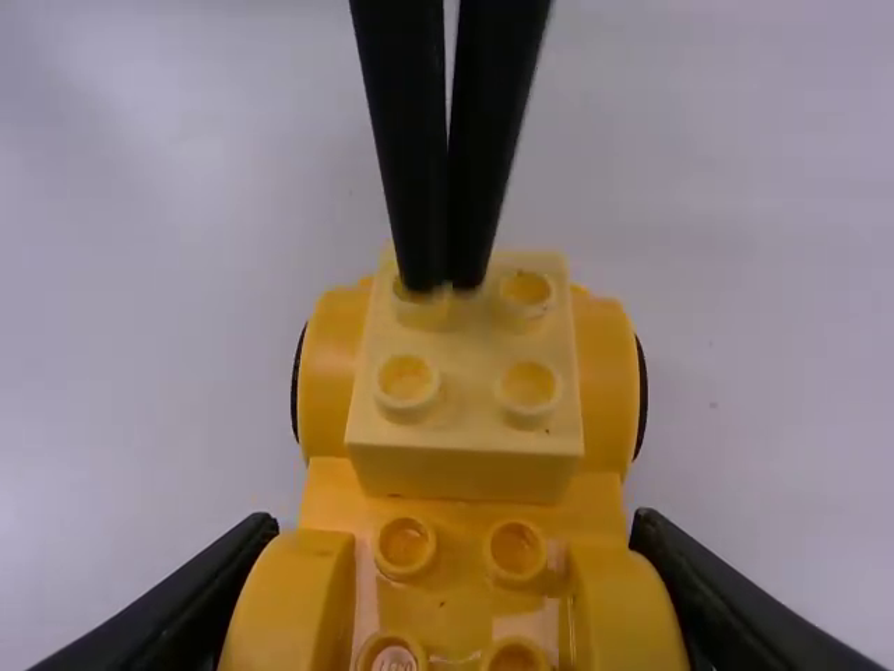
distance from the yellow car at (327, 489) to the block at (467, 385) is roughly 0.031 meters
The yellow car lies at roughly 0.088 meters from the camera.
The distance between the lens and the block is 0.077 meters.
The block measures 0.031 meters across.
